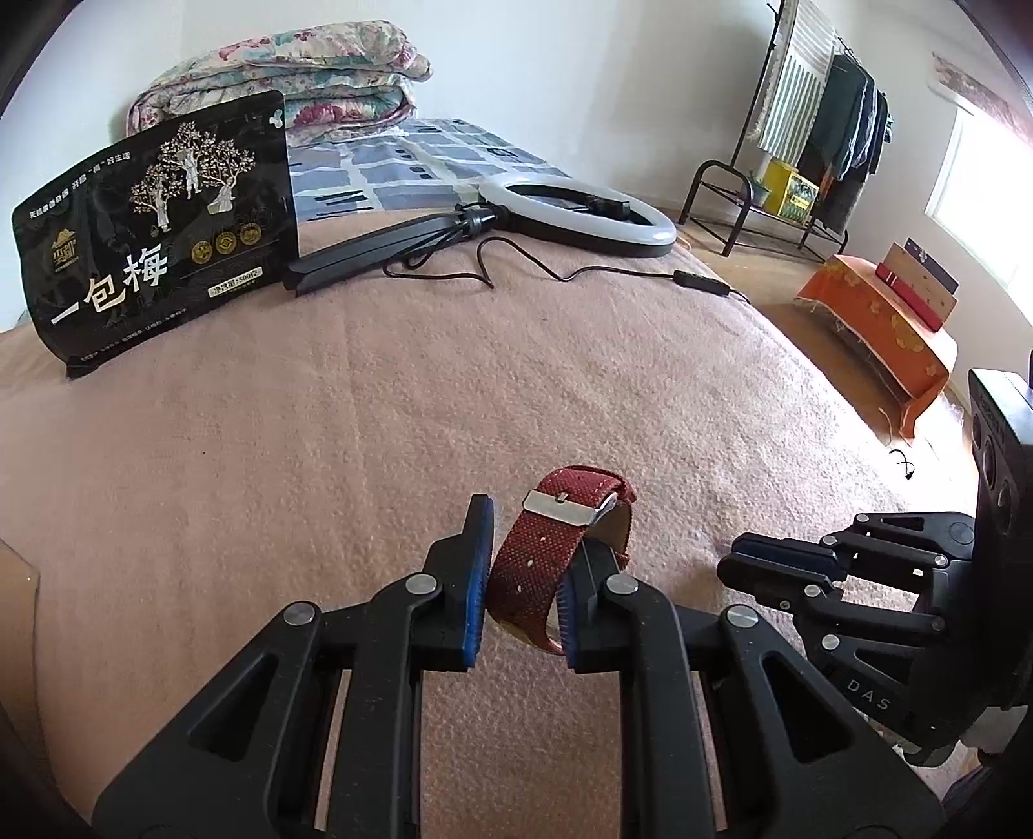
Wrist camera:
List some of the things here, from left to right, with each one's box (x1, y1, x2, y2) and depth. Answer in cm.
1. white ring light: [479, 173, 677, 247]; 40.0 cm
2. yellow box: [763, 159, 819, 223]; 146.3 cm

